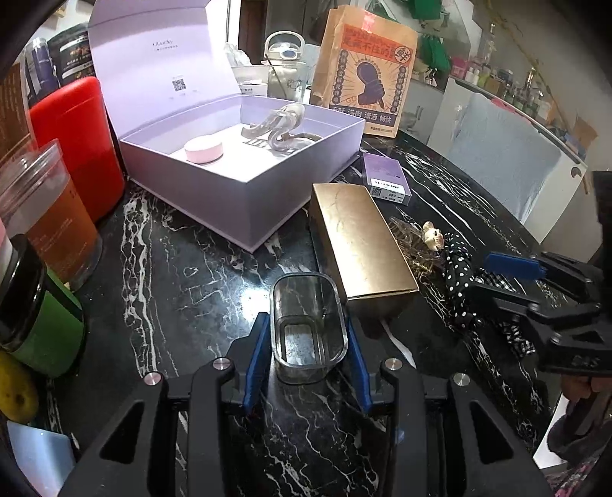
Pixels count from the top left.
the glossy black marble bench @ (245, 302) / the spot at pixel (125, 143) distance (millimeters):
228
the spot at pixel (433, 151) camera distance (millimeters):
393
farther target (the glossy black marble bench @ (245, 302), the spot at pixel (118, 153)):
spot at pixel (118, 153)
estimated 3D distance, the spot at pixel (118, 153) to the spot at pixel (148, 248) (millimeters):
168
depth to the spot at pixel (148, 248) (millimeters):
164
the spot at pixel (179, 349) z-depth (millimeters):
118
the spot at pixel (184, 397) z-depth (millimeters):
63
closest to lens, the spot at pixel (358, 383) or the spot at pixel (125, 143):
spot at pixel (358, 383)
